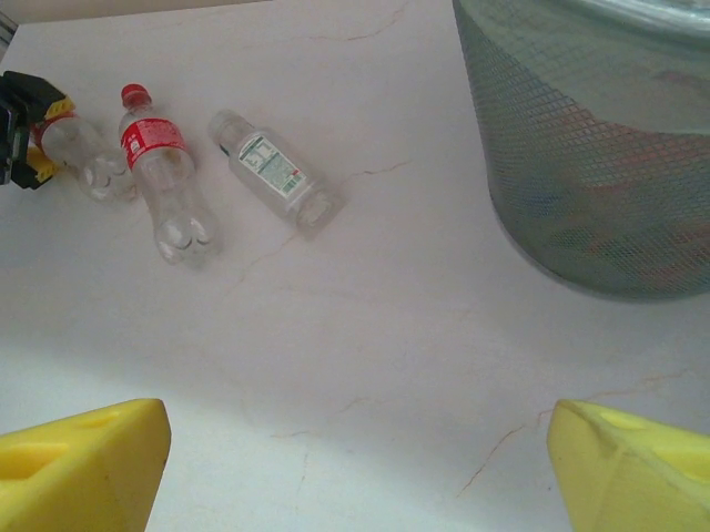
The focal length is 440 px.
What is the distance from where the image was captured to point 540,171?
0.20 meters

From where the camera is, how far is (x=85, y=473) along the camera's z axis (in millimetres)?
68

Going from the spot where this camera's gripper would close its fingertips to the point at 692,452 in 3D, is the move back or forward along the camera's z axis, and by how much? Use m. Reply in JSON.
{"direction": "back", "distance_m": 0.023}

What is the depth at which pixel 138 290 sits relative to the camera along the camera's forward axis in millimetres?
464

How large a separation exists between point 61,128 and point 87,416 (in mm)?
542

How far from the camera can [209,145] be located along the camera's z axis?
0.49m

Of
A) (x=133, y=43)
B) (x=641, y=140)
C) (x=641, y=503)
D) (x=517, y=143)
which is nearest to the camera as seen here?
(x=641, y=503)

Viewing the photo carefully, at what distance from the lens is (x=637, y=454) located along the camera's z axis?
0.223ft

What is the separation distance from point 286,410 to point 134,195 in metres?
0.32

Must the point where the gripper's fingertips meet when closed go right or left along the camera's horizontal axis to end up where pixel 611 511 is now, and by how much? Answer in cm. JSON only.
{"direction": "right", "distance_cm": 4.2}

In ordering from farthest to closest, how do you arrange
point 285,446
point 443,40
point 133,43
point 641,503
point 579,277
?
1. point 133,43
2. point 443,40
3. point 285,446
4. point 579,277
5. point 641,503

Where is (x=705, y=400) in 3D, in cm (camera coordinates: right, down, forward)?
(23.6, 9.0, 28.9)

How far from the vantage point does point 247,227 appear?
1.458 feet

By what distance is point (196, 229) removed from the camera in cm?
40.6

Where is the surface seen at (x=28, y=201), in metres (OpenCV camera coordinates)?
(-0.424, -0.085, 0.564)

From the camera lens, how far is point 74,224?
1.720 ft

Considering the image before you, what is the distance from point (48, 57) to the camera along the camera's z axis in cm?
65.1

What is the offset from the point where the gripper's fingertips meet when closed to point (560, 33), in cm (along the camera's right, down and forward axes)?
(5.6, -9.8, 2.5)

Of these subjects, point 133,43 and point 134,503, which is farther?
point 133,43

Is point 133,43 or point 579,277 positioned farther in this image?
point 133,43

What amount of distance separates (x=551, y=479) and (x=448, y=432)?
0.08 m

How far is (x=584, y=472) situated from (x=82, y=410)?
493 mm

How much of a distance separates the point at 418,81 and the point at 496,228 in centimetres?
17.7

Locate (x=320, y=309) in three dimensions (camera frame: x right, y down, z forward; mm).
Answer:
(-30, 40, 394)

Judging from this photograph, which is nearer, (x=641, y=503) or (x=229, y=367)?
(x=641, y=503)

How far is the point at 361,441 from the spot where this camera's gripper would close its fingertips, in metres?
0.28
